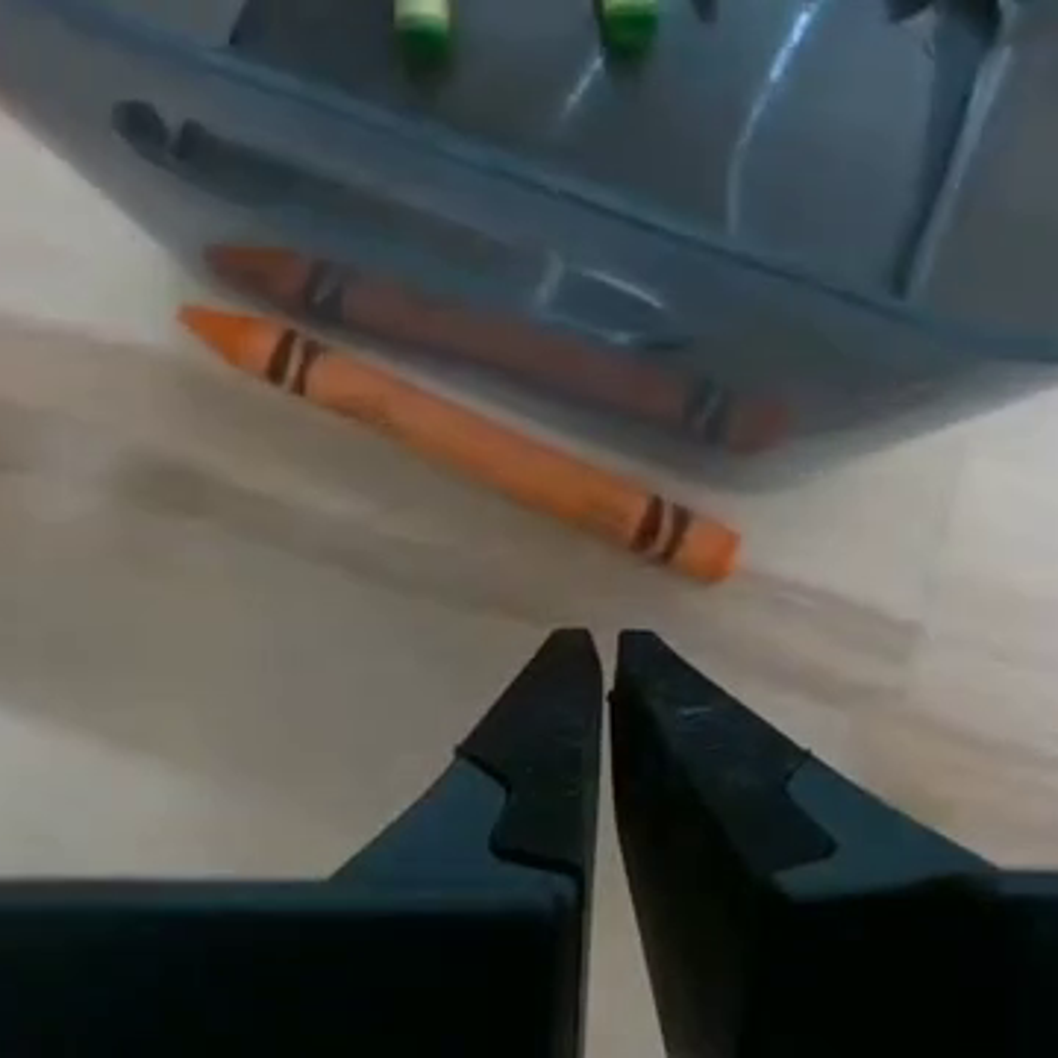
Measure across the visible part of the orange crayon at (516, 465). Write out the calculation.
Physical size: about 9.5 cm
Endpoints: (180, 314), (735, 563)
Size in the image = sqrt((735 - 180)^2 + (563 - 314)^2) = 608 px
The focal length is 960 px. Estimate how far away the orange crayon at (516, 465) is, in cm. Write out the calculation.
Distance = focal length * physical size / size in the image = 960 * 9.5 / 608 = 15.0 cm
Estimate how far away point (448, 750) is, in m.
0.142
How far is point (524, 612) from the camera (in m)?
0.146
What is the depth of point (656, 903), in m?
0.084
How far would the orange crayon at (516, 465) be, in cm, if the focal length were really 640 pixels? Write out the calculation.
Distance = focal length * physical size / size in the image = 640 * 9.5 / 608 = 10.0 cm
